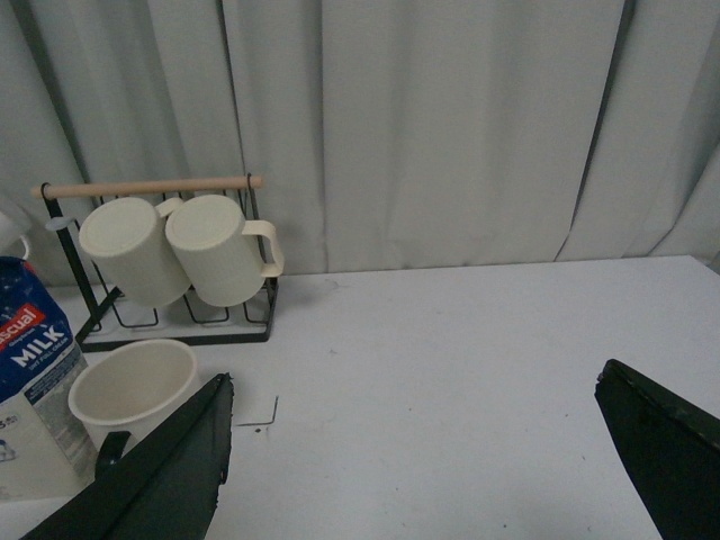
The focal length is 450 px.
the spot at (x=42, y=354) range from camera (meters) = 0.313
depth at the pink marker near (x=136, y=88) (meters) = not in view
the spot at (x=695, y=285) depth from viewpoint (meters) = 0.595
